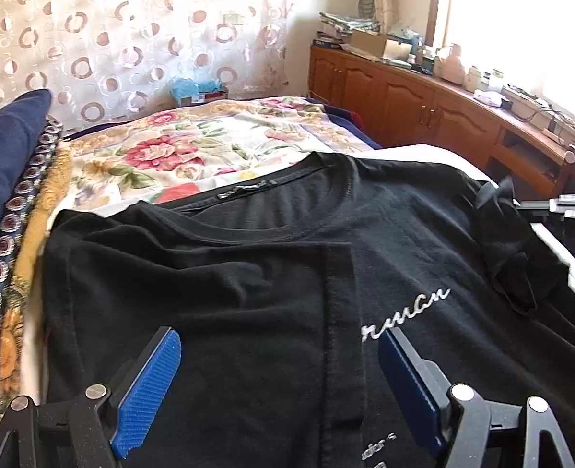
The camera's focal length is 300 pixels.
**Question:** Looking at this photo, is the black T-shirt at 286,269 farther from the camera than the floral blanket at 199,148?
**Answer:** No

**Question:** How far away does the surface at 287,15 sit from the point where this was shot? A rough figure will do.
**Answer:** 163 centimetres

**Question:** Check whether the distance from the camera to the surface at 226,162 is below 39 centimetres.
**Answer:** No

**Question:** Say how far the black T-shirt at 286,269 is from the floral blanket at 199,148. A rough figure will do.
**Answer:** 77 centimetres

